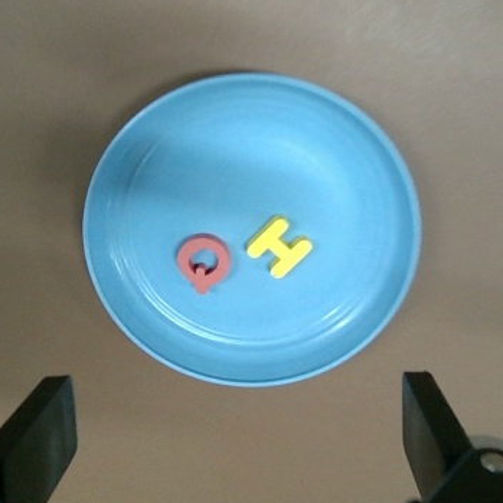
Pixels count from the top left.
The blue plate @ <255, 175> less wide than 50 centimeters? yes
